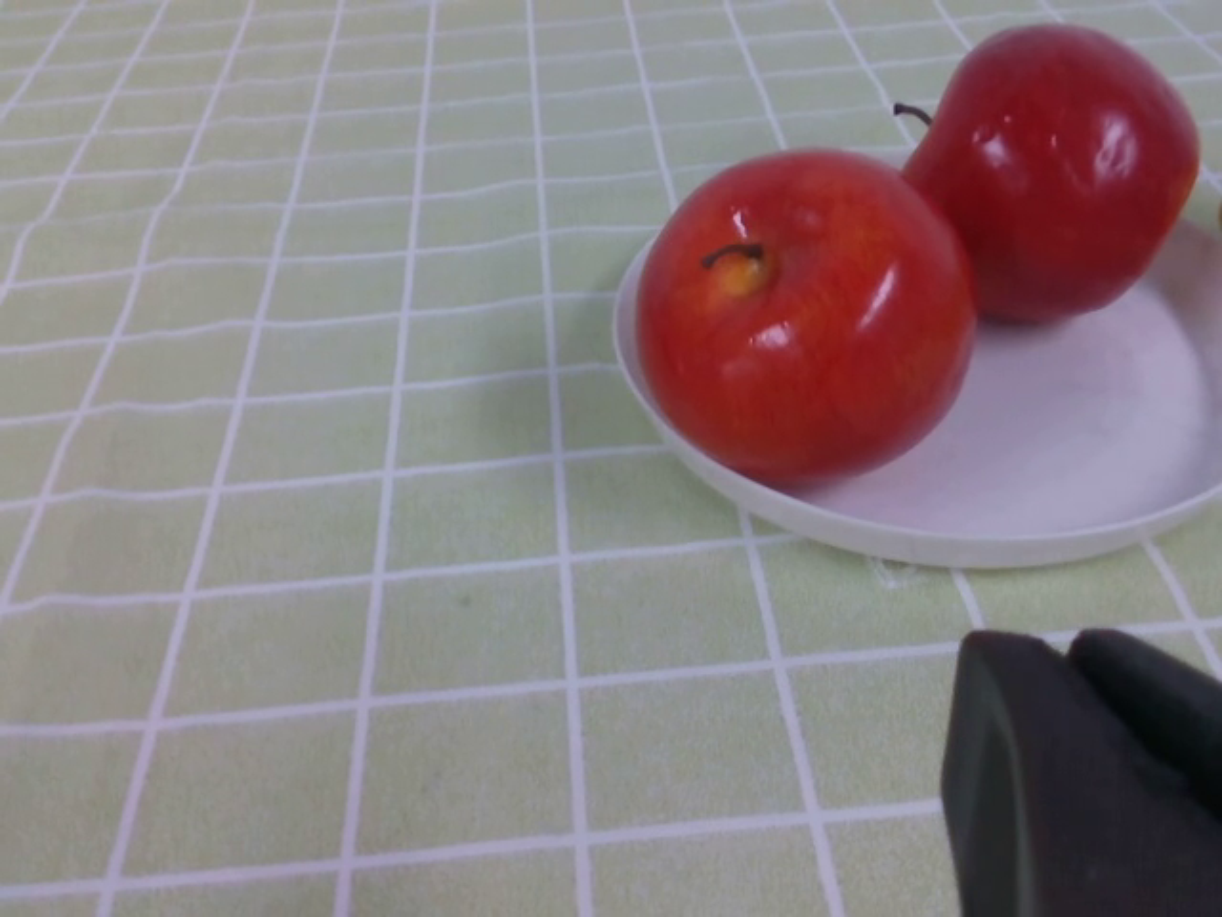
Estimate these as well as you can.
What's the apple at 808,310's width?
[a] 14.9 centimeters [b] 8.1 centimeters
[b]
